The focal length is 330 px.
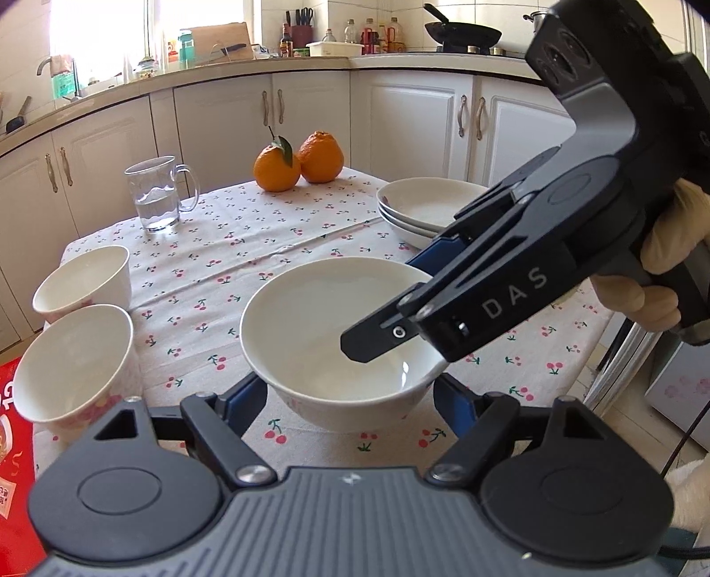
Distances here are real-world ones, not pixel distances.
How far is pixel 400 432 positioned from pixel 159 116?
1.186 meters

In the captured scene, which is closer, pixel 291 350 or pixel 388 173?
pixel 291 350

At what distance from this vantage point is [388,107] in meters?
1.137

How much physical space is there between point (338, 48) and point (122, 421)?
5.008ft

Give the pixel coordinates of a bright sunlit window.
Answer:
(102,31)

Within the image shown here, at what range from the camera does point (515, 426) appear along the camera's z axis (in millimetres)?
84

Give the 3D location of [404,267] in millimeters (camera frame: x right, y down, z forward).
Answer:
(31, -18, 188)

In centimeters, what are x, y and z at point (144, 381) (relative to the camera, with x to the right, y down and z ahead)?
(-15.4, 6.1, 20.6)

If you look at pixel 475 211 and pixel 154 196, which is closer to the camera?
pixel 475 211

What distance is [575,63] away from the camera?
0.275ft

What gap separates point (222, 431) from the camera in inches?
3.03

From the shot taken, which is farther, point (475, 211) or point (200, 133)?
point (200, 133)

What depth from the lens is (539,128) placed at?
730mm

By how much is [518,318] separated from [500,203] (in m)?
0.093

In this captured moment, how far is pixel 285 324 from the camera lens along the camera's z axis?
0.179 metres

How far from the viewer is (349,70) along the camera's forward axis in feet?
3.885

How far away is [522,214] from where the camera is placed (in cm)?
10.6

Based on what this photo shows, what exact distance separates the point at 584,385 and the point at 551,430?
1.059m
